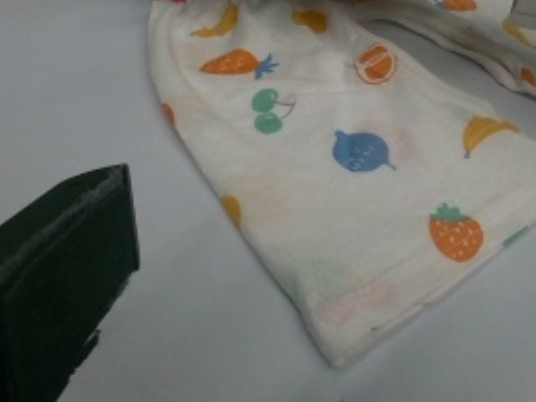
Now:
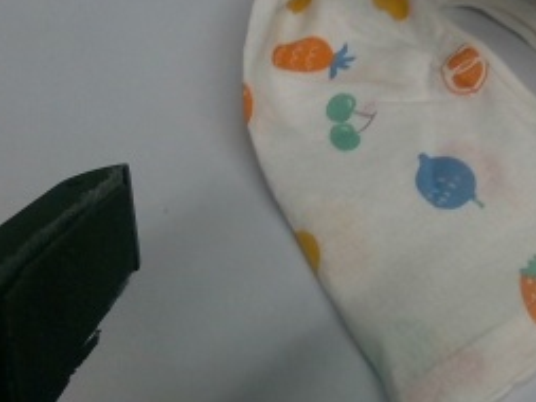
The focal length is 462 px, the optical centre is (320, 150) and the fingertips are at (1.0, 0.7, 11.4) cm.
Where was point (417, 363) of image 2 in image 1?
[330, 290]
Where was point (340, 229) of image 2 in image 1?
[260, 191]
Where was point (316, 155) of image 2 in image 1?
[241, 138]
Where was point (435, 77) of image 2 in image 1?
[350, 71]
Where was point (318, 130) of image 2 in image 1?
[244, 118]
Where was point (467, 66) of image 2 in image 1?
[376, 60]
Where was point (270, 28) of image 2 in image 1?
[199, 45]
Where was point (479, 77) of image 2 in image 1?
[390, 68]
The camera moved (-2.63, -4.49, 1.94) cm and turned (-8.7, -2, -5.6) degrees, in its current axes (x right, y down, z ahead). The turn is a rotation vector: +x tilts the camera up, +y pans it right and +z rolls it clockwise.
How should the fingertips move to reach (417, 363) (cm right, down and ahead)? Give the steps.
Match in image 1: (330, 290)
Lens distortion: small
With the camera's turn undone = (330, 290) rotated by (8.7, 2, 5.6) degrees = (336, 217)
Parallax in y = 217 - 363 = -146 px
Pixels from centre = 217 - 150 = 67 px
Depth = (focal length * move down - pixels from centre * move ahead) / parallax = (462 * (-4.49) - 67 * 1.94) / (-146) = (-2074.38 - 129.98) / (-146) = -2204.36 / (-146) = 15.1 cm
Right of the camera = (x - centre x) * depth / focal length = (417 - 320) * 15.1 / 462 = 3.2 cm
Down from the camera = (y - centre y) * depth / focal length = (363 - 150) * 15.1 / 462 = 7.0 cm
From the fingertips = (right, down, depth) - fingertips = (3.2, 7.0, 15.1) - (1.0, 0.7, 11.4) = (2.2, 6.3, 3.7) cm
If I closed now, would that point be between the fingertips? no
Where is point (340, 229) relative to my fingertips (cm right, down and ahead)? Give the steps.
Match in image 1: (260, 191)
Lens distortion: small
With the camera's turn undone = (260, 191) rotated by (8.7, 2, 5.6) degrees = (276, 116)
Parallax in y = 116 - 229 = -113 px
Pixels from centre = 116 - 150 = -34 px
Depth = (focal length * move down - pixels from centre * move ahead) / parallax = (462 * (-4.49) - (-34) * 1.94) / (-113) = (-2074.38 - (-65.96)) / (-113) = -2008.42 / (-113) = 17.8 cm
Right of the camera = (x - centre x) * depth / focal length = (340 - 320) * 17.8 / 462 = 0.8 cm
Down from the camera = (y - centre y) * depth / focal length = (229 - 150) * 17.8 / 462 = 3.0 cm
From the fingertips = (right, down, depth) - fingertips = (0.8, 3.0, 17.8) - (1.0, 0.7, 11.4) = (-0.2, 2.3, 6.4) cm
If I closed now, would that point be between the fingertips? no
